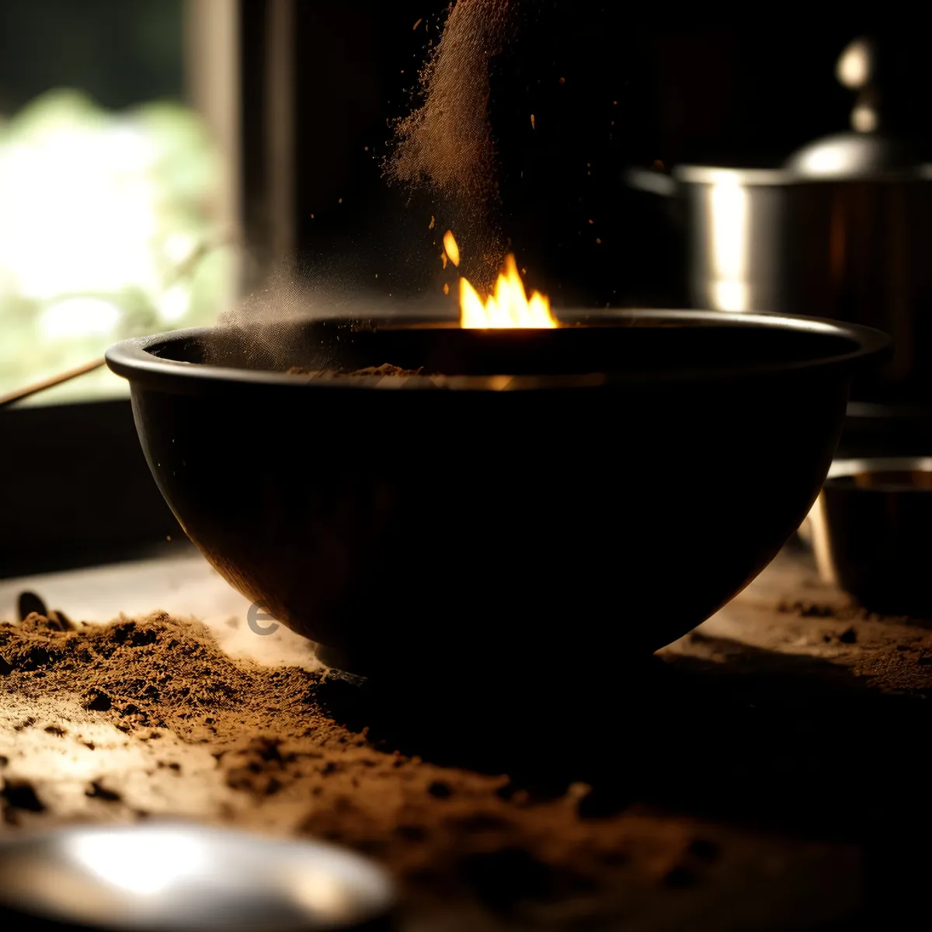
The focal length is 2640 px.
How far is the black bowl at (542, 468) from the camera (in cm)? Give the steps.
Edges: (111, 370), (885, 346)
True span ≈ 22.0 cm
Span in pixels = √((885 - 111)² + (370 - 346)²) = 774 px
Depth = focal length · true span / span in pixels = 2640 · 22.0 / 774 = 75.0 cm
